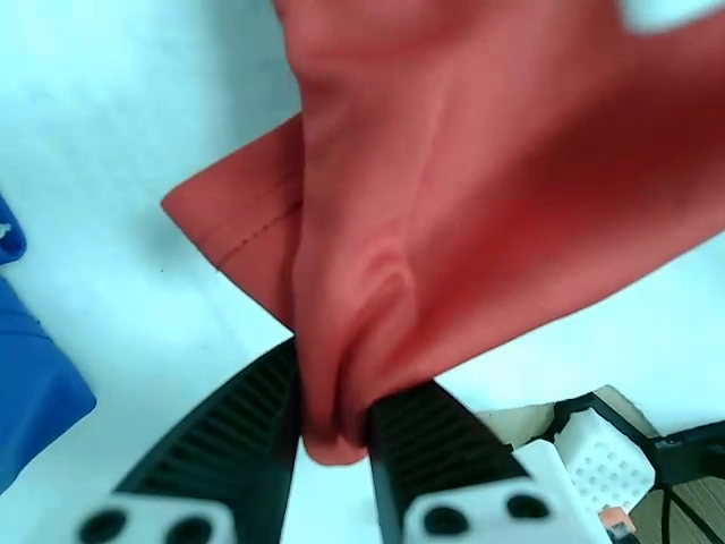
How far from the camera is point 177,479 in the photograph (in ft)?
0.270

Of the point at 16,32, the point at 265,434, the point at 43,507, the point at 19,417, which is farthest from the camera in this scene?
the point at 43,507

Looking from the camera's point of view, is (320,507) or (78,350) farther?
(320,507)

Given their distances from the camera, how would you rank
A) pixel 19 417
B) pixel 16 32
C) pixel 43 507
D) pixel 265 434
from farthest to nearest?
pixel 43 507
pixel 19 417
pixel 16 32
pixel 265 434

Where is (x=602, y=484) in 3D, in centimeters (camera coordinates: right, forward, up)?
(11.4, 24.4, -10.1)

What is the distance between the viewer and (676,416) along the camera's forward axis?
0.247m

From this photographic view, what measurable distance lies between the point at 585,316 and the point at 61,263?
0.193 meters

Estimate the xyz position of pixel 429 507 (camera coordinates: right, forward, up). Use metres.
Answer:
(0.010, 0.076, -0.035)

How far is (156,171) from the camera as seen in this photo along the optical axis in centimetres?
15.6

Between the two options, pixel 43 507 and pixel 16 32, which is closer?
pixel 16 32

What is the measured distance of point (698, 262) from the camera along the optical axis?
0.648 feet

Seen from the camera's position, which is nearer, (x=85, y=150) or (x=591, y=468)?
(x=85, y=150)

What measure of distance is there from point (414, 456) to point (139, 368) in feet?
0.461

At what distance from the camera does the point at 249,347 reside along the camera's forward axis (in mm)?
196

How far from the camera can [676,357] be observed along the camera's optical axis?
22.5cm

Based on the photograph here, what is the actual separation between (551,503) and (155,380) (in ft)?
0.542

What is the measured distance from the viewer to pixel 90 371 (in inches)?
7.65

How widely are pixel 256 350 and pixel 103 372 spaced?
58mm

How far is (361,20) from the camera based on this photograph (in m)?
0.125

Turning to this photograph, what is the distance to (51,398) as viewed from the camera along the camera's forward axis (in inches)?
7.10

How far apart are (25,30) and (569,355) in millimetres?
217

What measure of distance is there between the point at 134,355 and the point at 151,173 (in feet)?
0.243

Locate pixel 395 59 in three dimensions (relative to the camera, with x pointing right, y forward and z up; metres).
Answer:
(0.008, 0.125, 0.052)
